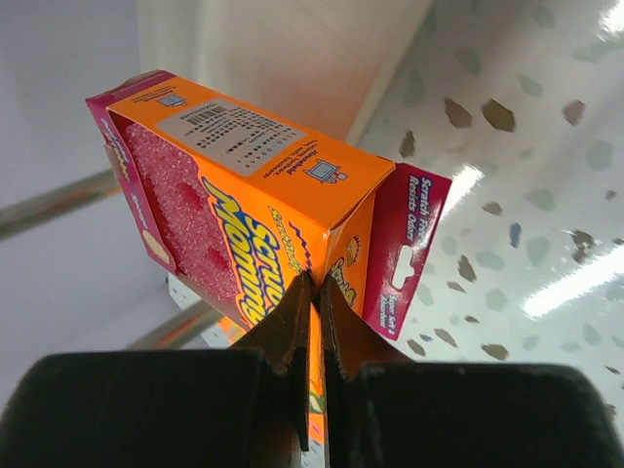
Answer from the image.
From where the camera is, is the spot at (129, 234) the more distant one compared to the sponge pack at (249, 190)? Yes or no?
yes

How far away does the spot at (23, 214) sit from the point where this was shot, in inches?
12.4

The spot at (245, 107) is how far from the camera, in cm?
15.5

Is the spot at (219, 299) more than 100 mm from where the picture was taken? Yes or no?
yes

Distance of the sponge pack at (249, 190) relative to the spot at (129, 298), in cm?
81.1

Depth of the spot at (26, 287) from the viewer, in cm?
56.4

